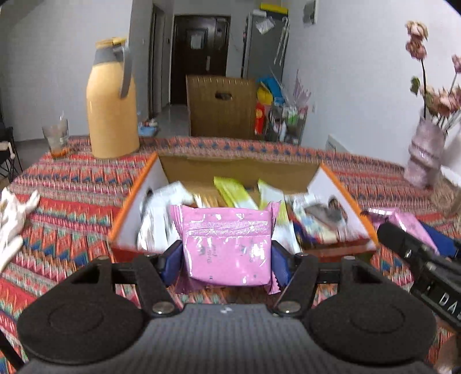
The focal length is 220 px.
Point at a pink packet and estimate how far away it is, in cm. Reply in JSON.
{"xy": [226, 243], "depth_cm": 13.8}
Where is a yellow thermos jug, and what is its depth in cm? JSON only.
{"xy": [111, 90], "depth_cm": 40.5}
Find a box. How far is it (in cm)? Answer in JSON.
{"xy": [196, 172], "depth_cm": 40.0}
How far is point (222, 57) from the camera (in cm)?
391.9
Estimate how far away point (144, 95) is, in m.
2.874
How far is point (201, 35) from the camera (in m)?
3.617
